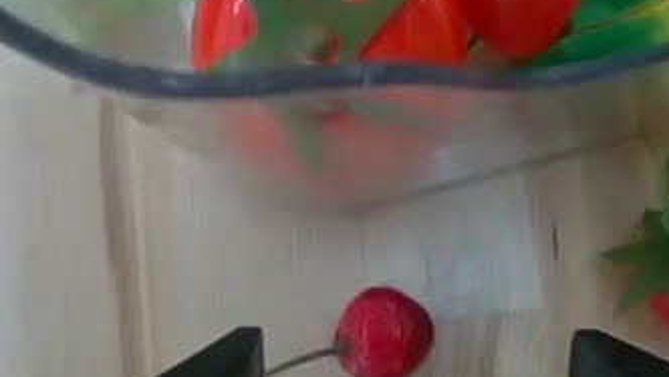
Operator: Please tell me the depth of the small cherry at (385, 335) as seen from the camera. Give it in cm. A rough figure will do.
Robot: about 15 cm
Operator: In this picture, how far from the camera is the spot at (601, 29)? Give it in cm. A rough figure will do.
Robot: about 14 cm
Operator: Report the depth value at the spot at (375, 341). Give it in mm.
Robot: about 150 mm
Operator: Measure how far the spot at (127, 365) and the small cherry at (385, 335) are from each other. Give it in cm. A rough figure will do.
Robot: about 6 cm
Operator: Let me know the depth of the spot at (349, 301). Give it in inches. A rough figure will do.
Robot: about 6 in
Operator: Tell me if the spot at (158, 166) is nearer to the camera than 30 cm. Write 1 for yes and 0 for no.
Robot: 1
